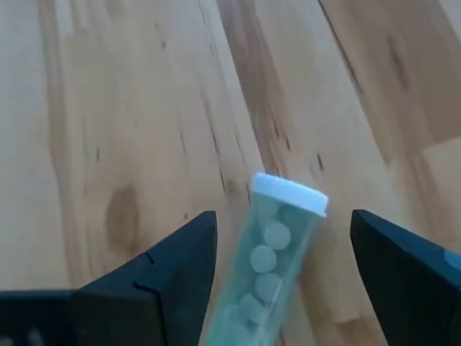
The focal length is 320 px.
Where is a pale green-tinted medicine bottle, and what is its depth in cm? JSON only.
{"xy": [263, 289], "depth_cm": 11.2}
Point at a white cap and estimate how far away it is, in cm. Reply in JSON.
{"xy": [269, 185], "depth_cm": 10.4}
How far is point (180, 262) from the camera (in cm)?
6.8
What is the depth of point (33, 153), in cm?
15.6
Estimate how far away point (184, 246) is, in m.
0.077
